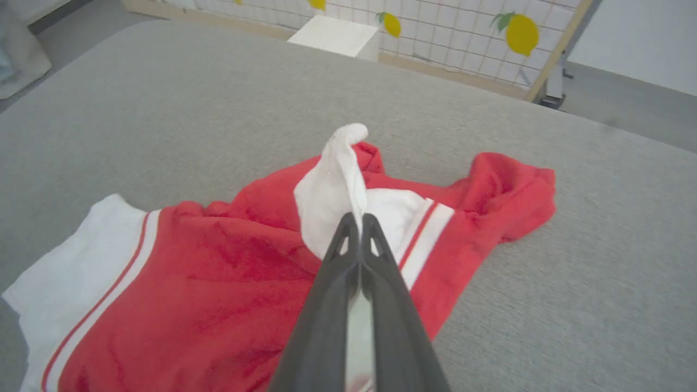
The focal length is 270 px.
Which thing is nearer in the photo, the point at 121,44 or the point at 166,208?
the point at 166,208

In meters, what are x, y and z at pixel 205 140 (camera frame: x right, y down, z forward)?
(-0.145, -0.055, 0.269)

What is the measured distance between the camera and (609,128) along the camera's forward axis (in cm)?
27.4

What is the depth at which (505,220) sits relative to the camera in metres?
0.157

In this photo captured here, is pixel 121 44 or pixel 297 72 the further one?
pixel 121 44

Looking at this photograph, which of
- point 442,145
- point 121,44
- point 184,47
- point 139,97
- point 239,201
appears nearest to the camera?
point 239,201

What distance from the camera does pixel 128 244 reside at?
20.7 centimetres

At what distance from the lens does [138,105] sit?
0.308 meters

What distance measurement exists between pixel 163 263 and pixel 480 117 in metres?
0.317

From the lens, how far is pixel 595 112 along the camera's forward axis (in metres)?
0.773

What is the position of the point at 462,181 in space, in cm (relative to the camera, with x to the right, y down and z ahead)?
(8.0, -0.9, 18.8)

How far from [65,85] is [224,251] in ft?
1.325

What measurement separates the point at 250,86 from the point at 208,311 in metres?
0.250

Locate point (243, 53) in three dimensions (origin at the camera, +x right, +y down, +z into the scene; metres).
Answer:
(-0.144, -0.193, 0.362)

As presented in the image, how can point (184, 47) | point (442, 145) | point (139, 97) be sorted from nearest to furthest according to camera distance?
point (442, 145)
point (139, 97)
point (184, 47)

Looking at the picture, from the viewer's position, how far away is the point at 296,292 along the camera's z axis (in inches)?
7.11

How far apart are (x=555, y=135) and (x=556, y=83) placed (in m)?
0.645

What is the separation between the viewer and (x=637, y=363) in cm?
15.6

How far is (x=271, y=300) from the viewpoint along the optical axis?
0.590ft

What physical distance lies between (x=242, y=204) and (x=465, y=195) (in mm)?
162

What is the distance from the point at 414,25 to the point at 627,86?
0.674 metres

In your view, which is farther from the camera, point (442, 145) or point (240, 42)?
point (240, 42)

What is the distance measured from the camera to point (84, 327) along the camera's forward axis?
0.163 metres
